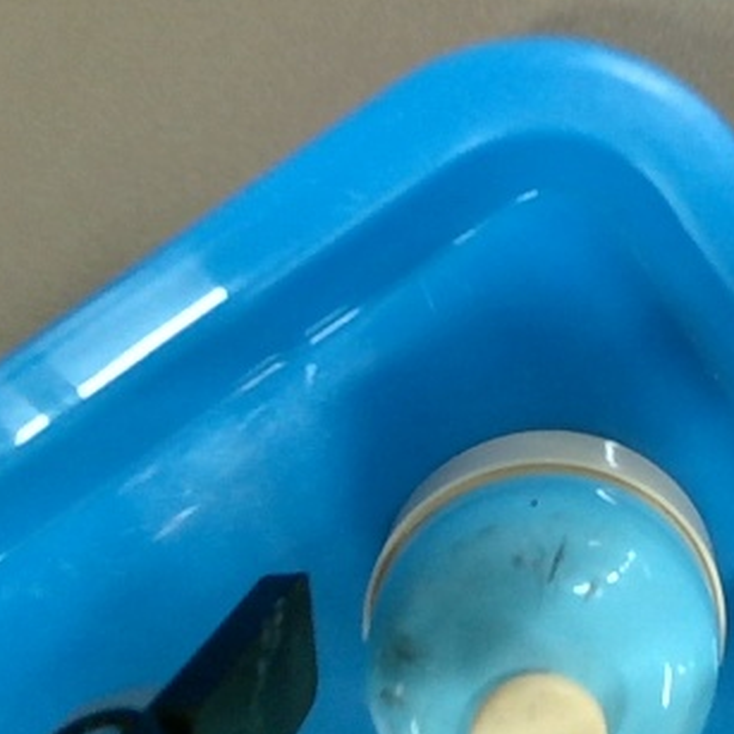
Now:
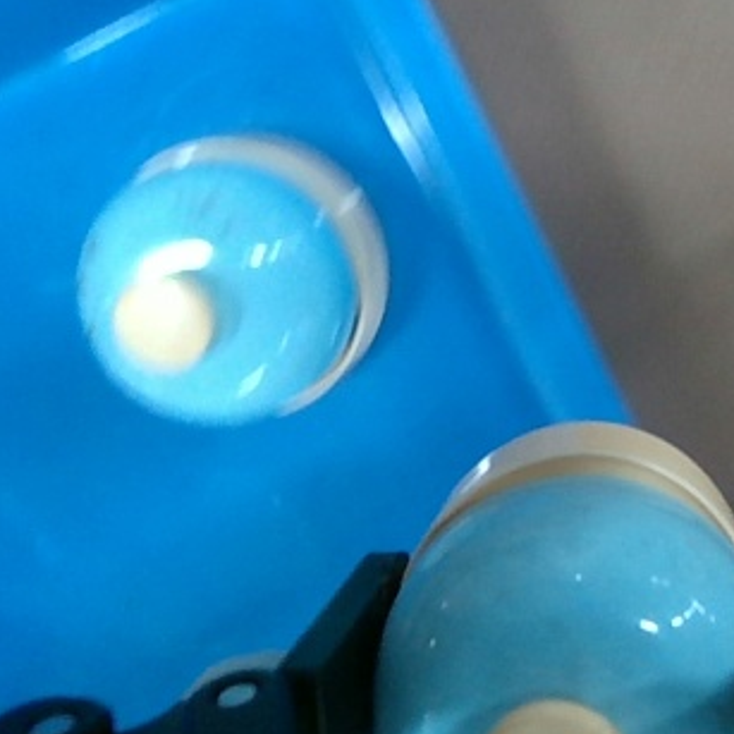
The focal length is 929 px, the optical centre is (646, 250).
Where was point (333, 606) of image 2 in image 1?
on the gripper
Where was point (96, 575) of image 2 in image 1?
out of view
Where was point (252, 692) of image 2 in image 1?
on the gripper
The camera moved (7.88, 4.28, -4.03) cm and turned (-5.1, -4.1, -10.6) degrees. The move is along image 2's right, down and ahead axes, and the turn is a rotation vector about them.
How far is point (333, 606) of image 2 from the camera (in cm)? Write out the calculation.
Match in image 1: it moves with the camera, so can't triangulate
Depth ≈ 13.6 cm
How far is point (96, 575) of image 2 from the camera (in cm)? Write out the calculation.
Match in image 1: out of view, so can't triangulate
Depth ≈ 24.2 cm
